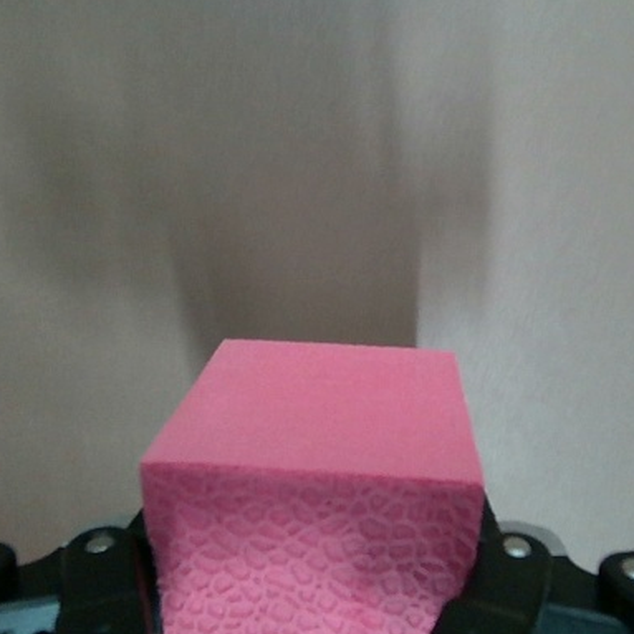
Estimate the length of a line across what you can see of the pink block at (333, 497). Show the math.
Real size ≈ 5.9 cm
Edges: (144, 497), (482, 497)
Size in the image = 482 - 144 = 338 px
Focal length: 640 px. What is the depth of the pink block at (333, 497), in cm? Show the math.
Distance from the camera = focal length · real size / size in the image = 640 · 5.9 / 338 = 11.2 cm
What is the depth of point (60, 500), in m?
0.21
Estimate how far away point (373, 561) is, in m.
0.11
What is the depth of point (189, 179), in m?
0.19
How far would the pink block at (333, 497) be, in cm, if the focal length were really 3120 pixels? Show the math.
Distance from the camera = focal length · real size / size in the image = 3120 · 5.9 / 338 = 54.5 cm
